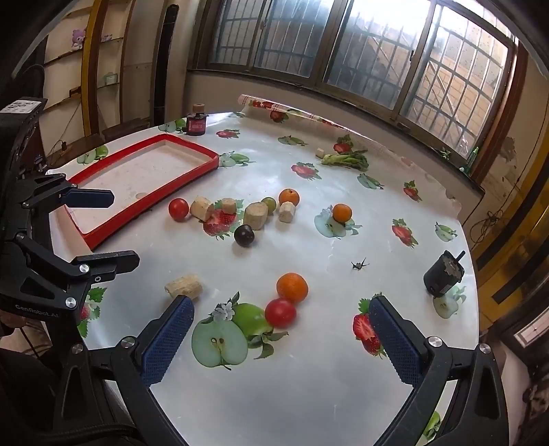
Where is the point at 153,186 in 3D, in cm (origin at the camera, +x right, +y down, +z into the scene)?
(-23.1, -9.2, 32.8)

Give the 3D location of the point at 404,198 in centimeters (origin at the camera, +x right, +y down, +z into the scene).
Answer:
(36.3, -11.2, 53.7)

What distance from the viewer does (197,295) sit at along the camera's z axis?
21.1 cm

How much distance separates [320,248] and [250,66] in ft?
6.173

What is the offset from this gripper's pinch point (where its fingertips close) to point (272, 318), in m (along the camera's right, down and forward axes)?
(-0.008, 0.048, 0.077)

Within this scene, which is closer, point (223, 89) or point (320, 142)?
point (320, 142)

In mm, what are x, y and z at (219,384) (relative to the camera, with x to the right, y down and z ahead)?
(-58, 142, 160)

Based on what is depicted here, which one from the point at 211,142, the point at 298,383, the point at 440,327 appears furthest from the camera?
the point at 211,142

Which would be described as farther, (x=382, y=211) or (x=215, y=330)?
(x=382, y=211)

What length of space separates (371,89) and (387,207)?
50.54 inches

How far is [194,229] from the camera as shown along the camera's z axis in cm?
28.7

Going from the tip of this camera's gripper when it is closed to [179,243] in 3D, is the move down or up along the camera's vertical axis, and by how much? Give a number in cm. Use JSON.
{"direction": "up", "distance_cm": 2.6}

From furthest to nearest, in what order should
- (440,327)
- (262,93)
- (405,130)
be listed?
1. (262,93)
2. (405,130)
3. (440,327)

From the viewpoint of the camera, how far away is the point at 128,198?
0.294 metres

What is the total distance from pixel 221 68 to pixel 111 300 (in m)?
2.233

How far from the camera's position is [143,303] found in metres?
0.194

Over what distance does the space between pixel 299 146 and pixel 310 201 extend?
0.290 m

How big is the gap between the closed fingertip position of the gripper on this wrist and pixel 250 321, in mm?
109

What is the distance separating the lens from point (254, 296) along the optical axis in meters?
0.238

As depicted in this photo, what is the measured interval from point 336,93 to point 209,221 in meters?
1.463

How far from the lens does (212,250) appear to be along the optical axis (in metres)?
0.269

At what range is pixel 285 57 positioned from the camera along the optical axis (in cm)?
132.3

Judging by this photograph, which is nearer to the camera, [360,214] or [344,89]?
[360,214]

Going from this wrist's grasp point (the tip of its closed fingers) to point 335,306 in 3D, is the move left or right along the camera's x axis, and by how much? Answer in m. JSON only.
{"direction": "right", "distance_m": 0.070}

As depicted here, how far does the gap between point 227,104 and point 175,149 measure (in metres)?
1.576

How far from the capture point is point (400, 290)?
29.2 cm

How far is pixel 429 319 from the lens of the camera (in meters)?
0.261
